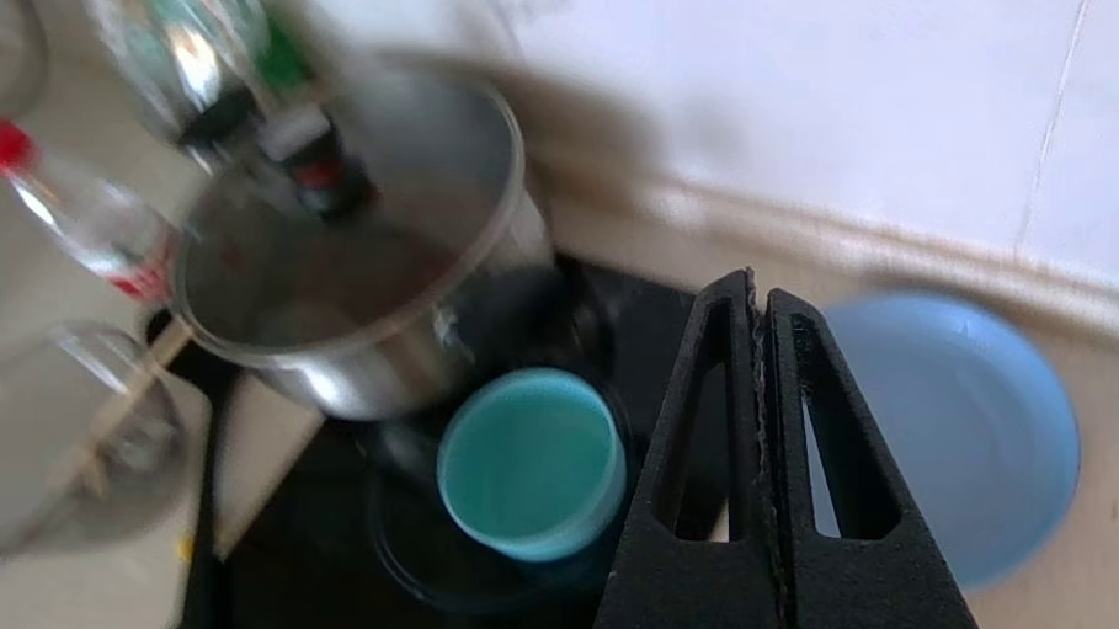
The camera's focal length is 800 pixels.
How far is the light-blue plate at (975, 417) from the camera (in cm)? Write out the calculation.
Real size ≈ 17.4 cm
Opposite edges: (914, 293), (1040, 547)
Size in the image = √((1040 - 914)² + (547 - 293)²) = 284 px
Depth = focal length · real size / size in the image = 800 · 17.4 / 284 = 49.0 cm
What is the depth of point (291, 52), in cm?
67.2
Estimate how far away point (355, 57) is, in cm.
64.4
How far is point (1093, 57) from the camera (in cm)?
36.6
